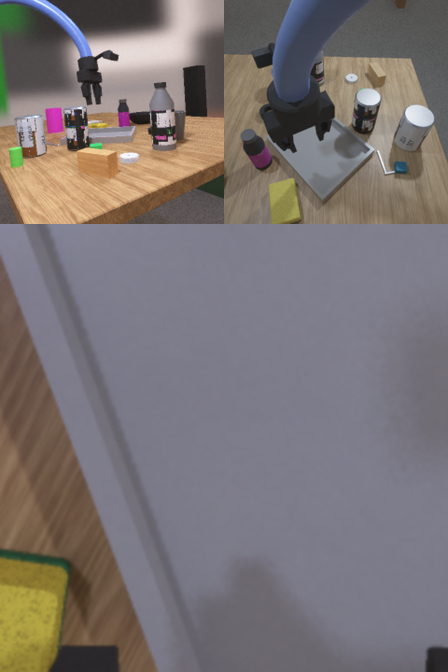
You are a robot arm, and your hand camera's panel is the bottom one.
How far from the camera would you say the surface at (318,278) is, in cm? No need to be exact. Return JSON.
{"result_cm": 26}
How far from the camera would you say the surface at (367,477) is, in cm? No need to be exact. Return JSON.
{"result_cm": 28}
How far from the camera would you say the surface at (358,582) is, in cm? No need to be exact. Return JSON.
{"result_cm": 28}
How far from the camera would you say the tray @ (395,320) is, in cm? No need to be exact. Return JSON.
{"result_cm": 27}
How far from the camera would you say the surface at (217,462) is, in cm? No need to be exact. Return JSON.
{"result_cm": 27}
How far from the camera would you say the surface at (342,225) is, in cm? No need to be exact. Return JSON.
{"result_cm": 26}
